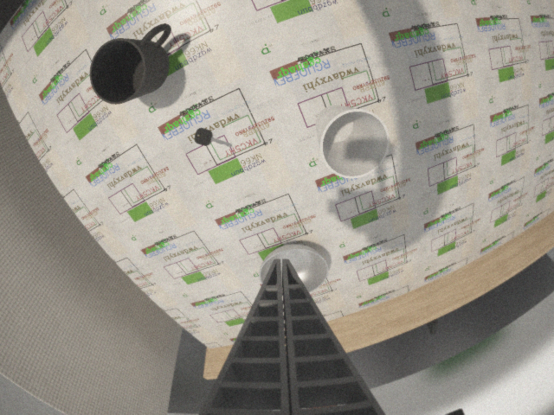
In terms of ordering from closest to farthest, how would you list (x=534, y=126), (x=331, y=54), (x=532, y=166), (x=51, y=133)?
(x=331, y=54) < (x=51, y=133) < (x=534, y=126) < (x=532, y=166)

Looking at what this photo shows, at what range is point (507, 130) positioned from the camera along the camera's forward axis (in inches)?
14.77

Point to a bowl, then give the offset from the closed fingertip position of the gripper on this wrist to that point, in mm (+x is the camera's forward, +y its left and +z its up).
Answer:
(302, 264), offset (391, -50, -84)

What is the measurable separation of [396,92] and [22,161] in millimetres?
839

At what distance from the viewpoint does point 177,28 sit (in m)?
0.285

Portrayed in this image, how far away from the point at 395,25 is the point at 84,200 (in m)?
0.628

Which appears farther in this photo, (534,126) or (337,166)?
(534,126)

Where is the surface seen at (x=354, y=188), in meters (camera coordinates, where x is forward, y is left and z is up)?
(0.436, -0.134, 0.034)

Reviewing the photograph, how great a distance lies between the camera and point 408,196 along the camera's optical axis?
45.1cm

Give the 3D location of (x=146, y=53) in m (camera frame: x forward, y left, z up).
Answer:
(0.243, 0.155, 0.183)

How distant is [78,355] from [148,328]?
286mm

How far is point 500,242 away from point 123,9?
1.000 metres

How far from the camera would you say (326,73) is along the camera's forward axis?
33.4cm

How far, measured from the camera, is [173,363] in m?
0.717

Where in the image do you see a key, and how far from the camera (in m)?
(207, 137), 0.374 m

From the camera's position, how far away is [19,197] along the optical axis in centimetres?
40.3

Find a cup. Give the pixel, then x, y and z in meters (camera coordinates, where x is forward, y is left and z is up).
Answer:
(351,140), at (0.371, -0.112, 0.101)

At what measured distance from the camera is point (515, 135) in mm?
380

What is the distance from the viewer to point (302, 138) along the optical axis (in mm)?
387

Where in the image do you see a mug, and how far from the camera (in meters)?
(126, 67), 0.302 meters

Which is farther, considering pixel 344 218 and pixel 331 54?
pixel 344 218
